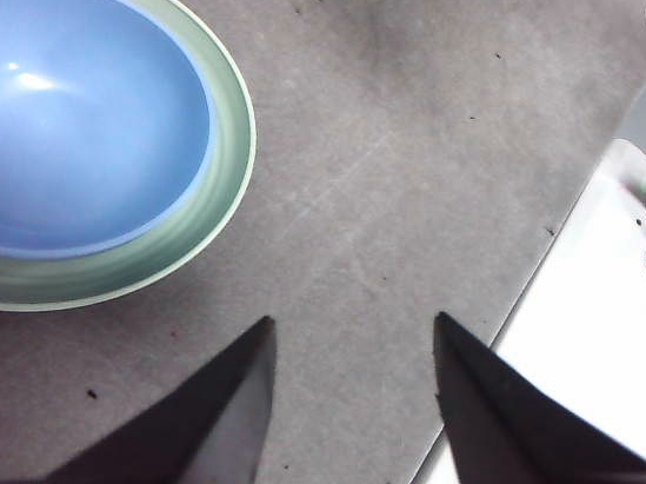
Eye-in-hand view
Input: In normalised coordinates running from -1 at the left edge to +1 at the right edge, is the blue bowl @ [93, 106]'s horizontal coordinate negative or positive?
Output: negative
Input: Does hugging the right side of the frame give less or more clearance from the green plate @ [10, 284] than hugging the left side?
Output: more
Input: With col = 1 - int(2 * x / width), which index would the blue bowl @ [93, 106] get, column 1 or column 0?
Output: column 1
